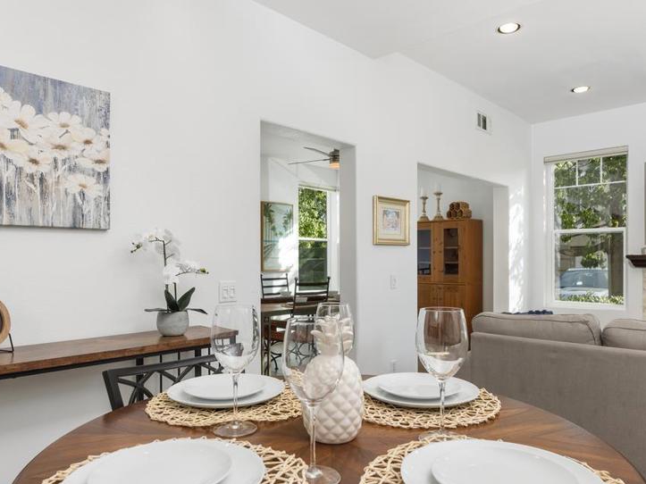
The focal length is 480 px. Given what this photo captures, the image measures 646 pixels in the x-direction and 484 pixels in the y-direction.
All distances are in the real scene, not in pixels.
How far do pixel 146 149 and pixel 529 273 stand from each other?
4.85 metres

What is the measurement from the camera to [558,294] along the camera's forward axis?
5.69 meters

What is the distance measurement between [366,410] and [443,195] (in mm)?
5936

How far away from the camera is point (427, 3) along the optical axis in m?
2.72

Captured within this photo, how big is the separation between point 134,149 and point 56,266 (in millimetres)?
629

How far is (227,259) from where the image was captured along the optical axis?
259cm

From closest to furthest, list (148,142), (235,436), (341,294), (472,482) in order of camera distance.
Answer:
(472,482) < (235,436) < (148,142) < (341,294)

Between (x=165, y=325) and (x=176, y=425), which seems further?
(x=165, y=325)

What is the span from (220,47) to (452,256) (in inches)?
168

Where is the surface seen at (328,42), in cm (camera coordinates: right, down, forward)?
(4, -133, 326)

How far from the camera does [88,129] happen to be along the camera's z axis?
2.06m

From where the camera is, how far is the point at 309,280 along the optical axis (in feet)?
23.6

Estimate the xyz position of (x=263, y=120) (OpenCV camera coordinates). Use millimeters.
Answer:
(-346, -706, 2823)

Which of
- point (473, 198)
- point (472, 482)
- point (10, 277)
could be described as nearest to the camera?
point (472, 482)

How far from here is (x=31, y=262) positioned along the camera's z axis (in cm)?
190

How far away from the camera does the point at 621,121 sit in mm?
5286

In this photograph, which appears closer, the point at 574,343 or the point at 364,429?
the point at 364,429

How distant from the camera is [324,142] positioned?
131 inches

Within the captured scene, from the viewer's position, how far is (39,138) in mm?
1912

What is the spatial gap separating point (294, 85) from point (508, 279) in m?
3.61

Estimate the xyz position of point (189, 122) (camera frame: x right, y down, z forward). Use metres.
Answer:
(-0.67, -0.60, 2.46)

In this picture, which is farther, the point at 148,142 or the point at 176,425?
the point at 148,142

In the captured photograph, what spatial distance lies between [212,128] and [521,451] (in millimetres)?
2202
